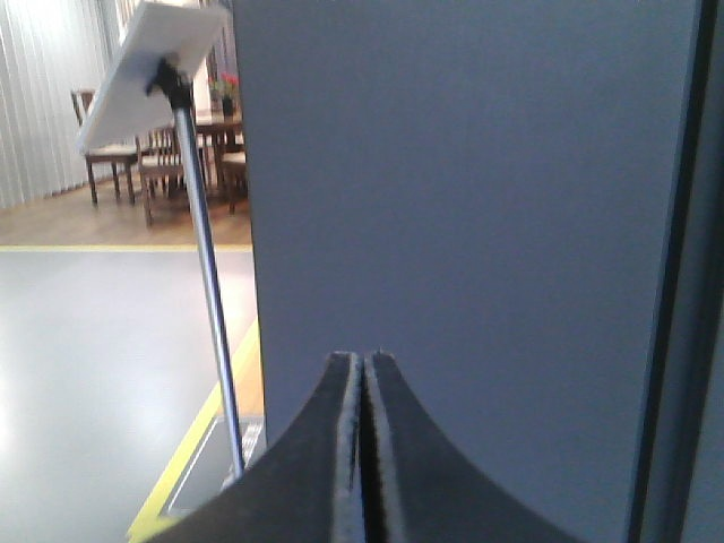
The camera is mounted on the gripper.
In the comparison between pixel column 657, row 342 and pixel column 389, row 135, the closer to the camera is pixel column 389, row 135.
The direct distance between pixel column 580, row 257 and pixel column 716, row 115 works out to six inches.
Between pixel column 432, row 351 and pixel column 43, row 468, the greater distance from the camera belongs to pixel column 43, row 468.
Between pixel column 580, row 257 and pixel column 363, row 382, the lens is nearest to pixel column 363, row 382.
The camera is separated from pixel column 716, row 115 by eighteen inches.
